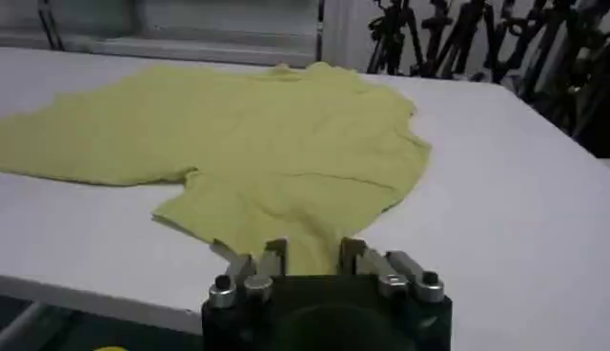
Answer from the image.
(1) Tell me if pixel (295, 218) is farther away than pixel (219, 21).
Solution: no
(2) How far is pixel (540, 232) from where the picture was taken? Round it. Tell me briefly.
Solution: The depth at pixel (540, 232) is 28 cm.
(3) Looking at this photo, would you say pixel (360, 48) is nearer to the camera than pixel (197, 275)?
Solution: no
(4) Let me know the depth of pixel (358, 34). Round it. Use a full sentence.
Solution: The distance between the camera and pixel (358, 34) comes out to 148 cm.
(5) Give me the direct distance from pixel (219, 21) to pixel (540, 232). Round it. Use a full sentence.
Solution: A string stretched from pixel (219, 21) to pixel (540, 232) would measure 145 cm.
(6) Camera-to-pixel (576, 308) range? Round it. Use a full sentence.
Solution: The distance between the camera and pixel (576, 308) comes out to 22 cm.
